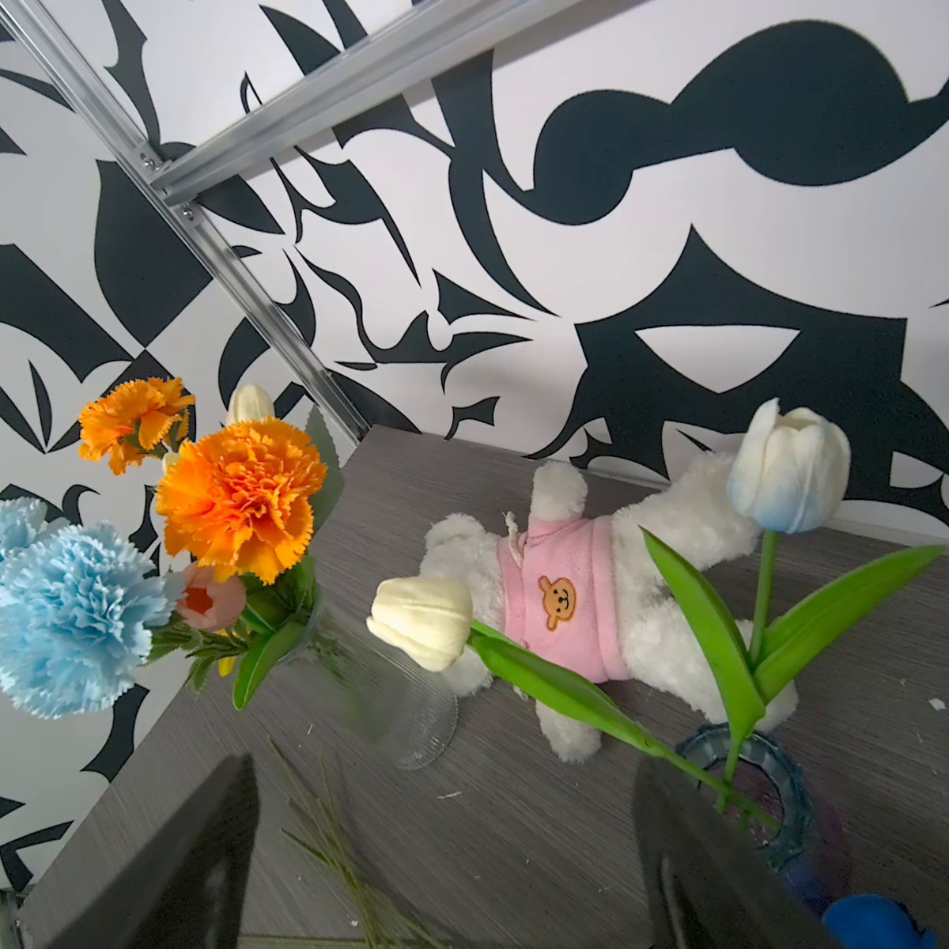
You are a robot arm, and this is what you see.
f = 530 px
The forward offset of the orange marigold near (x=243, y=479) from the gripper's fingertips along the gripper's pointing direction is 15.0 centimetres.
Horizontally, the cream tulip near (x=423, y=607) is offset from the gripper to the left.
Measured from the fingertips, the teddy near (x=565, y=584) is 33.1 centimetres away.
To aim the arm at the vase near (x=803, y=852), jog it 14.2 centimetres to the right and 14.5 centimetres down.
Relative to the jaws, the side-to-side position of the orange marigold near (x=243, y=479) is 10.2 centimetres to the left.
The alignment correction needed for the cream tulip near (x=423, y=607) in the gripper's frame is 1.9 centimetres to the left and 5.2 centimetres down.
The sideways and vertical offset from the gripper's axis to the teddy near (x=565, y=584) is 7.5 centimetres to the right and 16.8 centimetres down.
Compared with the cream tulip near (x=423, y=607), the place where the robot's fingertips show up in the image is lower.
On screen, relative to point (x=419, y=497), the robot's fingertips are lower.
